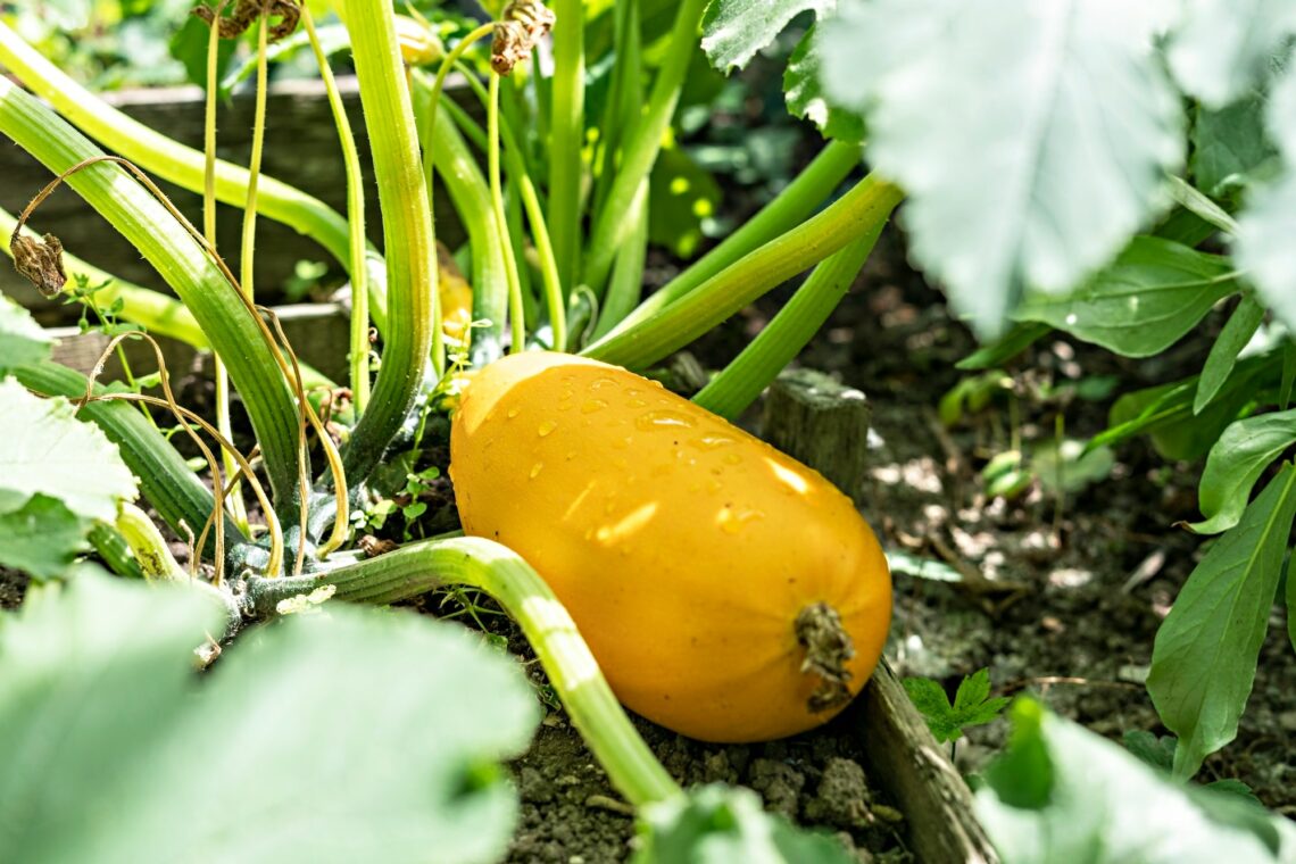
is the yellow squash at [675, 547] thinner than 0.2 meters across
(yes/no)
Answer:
Yes.
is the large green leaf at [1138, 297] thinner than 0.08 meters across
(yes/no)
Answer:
Yes.
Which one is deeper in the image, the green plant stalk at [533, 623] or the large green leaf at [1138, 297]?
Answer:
large green leaf
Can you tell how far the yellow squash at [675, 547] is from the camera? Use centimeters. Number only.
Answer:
79
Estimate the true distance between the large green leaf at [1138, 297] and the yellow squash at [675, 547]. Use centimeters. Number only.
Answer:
26
